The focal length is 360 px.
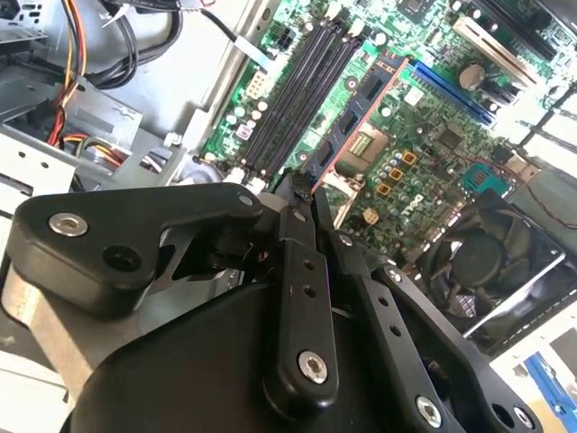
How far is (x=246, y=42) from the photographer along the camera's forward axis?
264 millimetres

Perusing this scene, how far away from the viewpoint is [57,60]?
0.284 metres

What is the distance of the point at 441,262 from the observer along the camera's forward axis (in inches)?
11.93

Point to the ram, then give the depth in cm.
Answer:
(356, 108), 15.2 cm

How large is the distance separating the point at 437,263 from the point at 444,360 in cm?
23.2

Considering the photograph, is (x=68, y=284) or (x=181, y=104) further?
(x=181, y=104)

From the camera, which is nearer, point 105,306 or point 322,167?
point 105,306

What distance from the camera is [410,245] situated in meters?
0.376

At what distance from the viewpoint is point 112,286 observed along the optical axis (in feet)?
0.209

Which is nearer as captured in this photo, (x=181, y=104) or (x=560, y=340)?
(x=181, y=104)

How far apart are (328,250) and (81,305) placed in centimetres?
7.3

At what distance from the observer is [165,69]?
0.988 feet

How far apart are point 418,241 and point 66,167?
0.326 metres

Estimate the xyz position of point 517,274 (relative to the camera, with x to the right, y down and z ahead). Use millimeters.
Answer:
(154, 39, 237)

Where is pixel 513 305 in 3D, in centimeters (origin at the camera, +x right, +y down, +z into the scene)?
(15.2, 6.0, 23.7)

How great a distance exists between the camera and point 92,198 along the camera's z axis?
0.079 m

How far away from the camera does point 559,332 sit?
22.5 cm

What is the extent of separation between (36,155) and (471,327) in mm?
281
